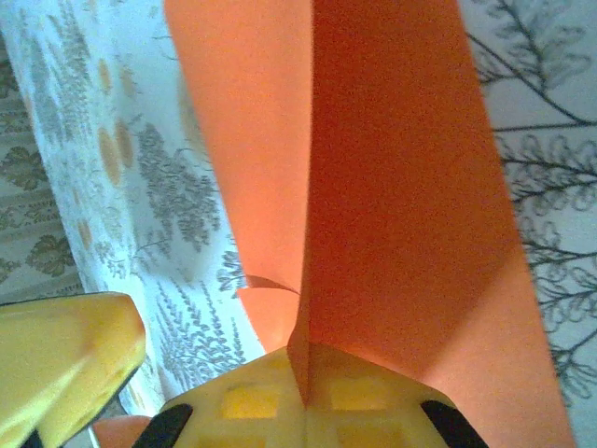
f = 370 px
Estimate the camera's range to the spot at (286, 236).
114mm.
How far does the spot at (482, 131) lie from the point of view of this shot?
62mm.
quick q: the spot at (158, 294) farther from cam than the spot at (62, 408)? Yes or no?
Yes.
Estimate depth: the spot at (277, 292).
127mm.
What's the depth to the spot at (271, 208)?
116mm.
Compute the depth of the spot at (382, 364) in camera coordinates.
94mm.
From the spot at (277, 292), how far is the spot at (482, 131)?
85mm.
